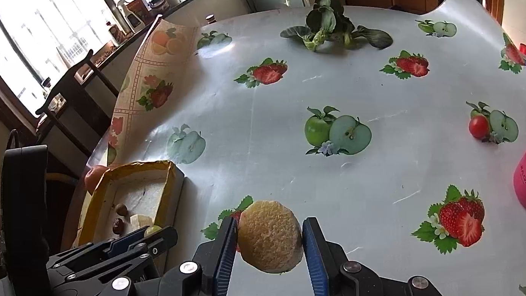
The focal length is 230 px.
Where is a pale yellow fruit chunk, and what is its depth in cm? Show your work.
Location: (270, 235)
Edge pixels: (269, 273), (272, 200)
Span in the image = √((272 - 269)² + (273 - 200)²) = 73 px
Real span ≈ 3.8 cm
Distance = focal length · real span / span in the image = 230 · 3.8 / 73 = 12.0 cm
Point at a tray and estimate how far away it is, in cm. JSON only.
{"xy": [169, 186], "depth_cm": 31.2}
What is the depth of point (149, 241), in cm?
16.5
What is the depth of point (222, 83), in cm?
41.3
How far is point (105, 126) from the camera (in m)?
1.074
